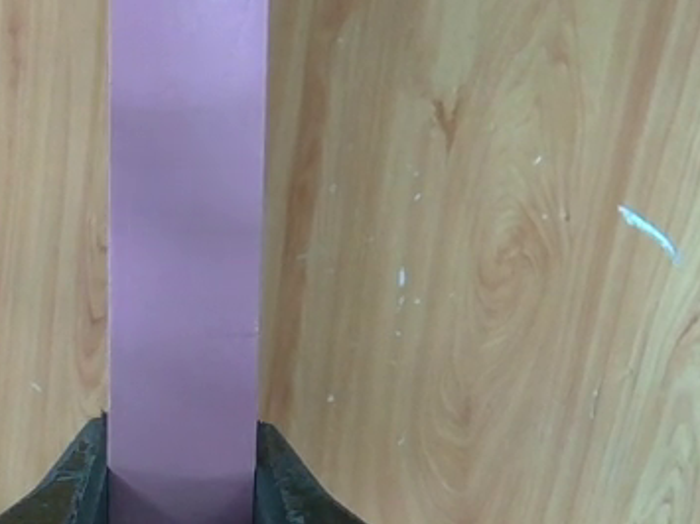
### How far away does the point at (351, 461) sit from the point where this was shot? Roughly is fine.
approximately 43 cm

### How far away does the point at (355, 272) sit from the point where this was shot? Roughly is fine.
approximately 42 cm

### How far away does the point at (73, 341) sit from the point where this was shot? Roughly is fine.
approximately 46 cm

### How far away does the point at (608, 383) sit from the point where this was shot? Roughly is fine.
approximately 40 cm

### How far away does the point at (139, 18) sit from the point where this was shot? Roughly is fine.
approximately 11 cm

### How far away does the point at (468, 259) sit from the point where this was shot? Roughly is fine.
approximately 41 cm

